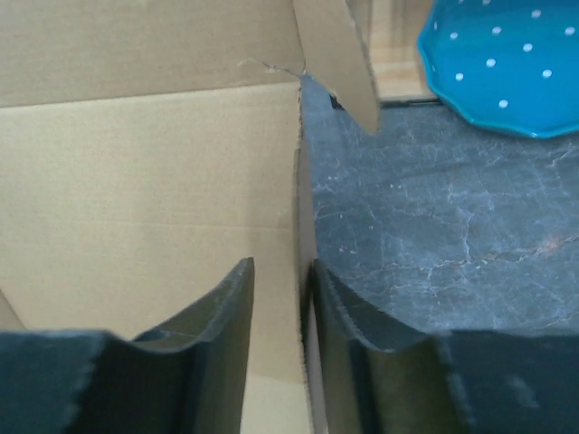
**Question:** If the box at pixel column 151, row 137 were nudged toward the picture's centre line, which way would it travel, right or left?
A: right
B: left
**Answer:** A

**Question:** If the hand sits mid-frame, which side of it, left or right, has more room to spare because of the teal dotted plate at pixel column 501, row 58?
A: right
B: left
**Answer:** B

